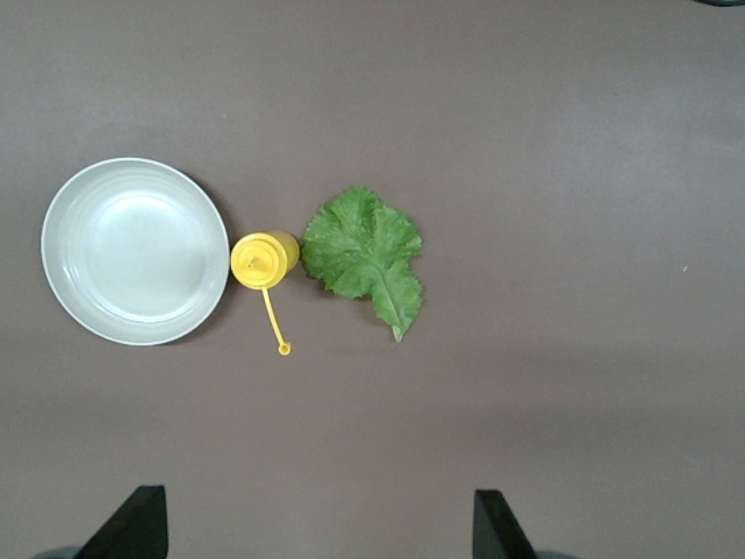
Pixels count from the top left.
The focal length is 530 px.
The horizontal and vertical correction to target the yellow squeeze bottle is 6.4 cm left and 6.9 cm up.
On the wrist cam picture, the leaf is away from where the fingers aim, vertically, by 8.1 cm up.
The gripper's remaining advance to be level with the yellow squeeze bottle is 27.5 cm.
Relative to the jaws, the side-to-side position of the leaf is 1.6 cm right.
